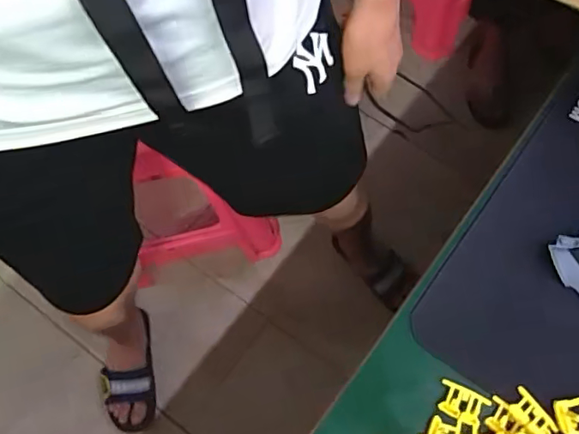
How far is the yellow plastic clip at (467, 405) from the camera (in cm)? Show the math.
Endpoints: (442, 383), (492, 404)
Actual size ≈ 4.5 cm
Size in pixels = sqrt((492 - 442)^2 + (404 - 383)^2) = 54 px
Focal length ≈ 510 px
Depth = focal length * actual size / size in pixels = 510 * 4.5 / 54 = 42.5 cm
